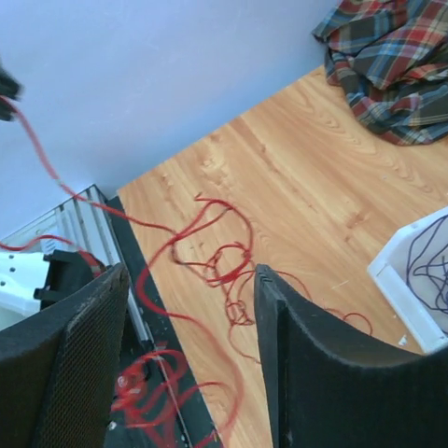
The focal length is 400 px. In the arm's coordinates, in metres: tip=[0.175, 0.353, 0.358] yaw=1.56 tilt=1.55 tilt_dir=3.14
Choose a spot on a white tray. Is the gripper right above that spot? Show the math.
White tray: at (399, 280)
Spot straight below the gripper: (314, 445)
Offset right in the picture: about 0.119 m
Offset up in the picture: about 0.140 m
Picture right, in the arm's axes = (cos(yaw), sin(yaw)) = (cos(1.56), sin(1.56)) = (0.011, 1.000)
Picture up, in the arm's axes = (-sin(yaw), cos(yaw)) = (-1.000, 0.011)
Move = offset right * picture right + offset up * picture up = 0.119 * (0.011, 1.000) + 0.140 * (-1.000, 0.011) = (-0.139, 0.121) m
Target = tip + move = (0.175, 0.353) + (-0.139, 0.121) = (0.036, 0.474) m
Distance to move = sqrt((-0.139)^2 + 0.121^2) = 0.184 m
Lined up (within 0.02 m)? 0.184 >= 0.02, so no
